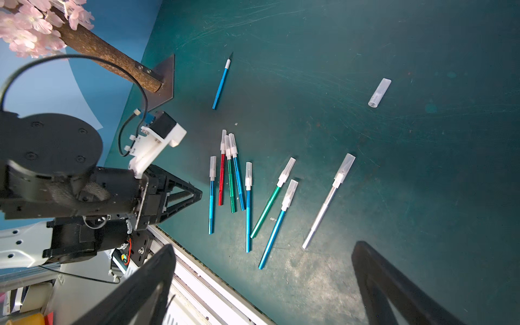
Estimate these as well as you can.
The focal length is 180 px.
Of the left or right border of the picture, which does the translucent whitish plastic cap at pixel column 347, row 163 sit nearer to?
right
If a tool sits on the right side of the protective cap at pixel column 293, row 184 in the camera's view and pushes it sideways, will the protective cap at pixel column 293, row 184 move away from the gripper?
no
